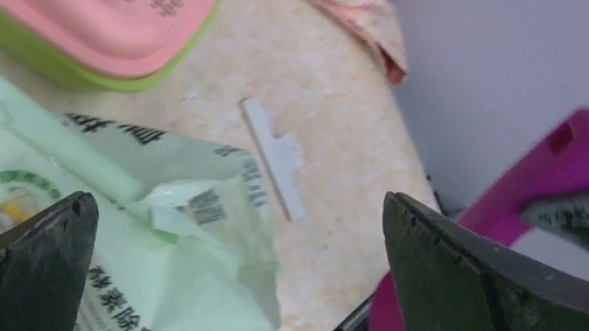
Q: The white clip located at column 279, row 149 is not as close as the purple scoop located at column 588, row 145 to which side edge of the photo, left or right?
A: right
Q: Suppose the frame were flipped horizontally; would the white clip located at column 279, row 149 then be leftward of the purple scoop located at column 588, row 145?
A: no
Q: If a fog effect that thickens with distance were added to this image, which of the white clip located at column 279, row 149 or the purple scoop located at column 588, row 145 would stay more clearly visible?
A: the purple scoop
